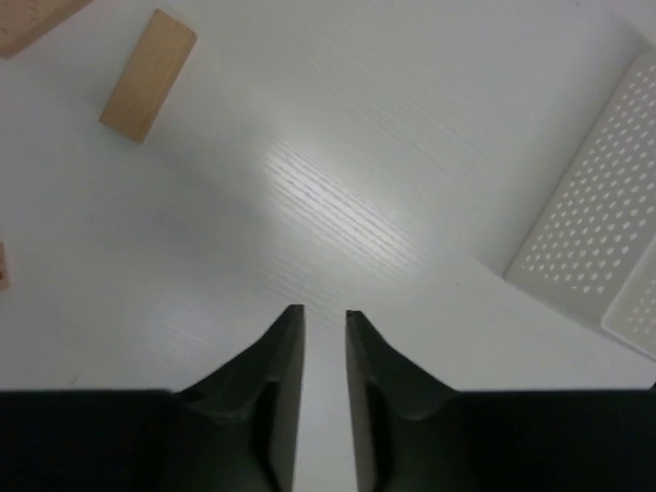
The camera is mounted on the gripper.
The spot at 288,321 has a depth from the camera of 12.2 cm.
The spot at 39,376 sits 28.8 cm from the camera.
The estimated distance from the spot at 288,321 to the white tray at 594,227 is 24.9 cm.
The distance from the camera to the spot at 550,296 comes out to 28.9 cm.
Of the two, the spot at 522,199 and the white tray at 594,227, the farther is the spot at 522,199.
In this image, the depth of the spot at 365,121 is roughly 29.3 cm.
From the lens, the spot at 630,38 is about 31.7 cm away.
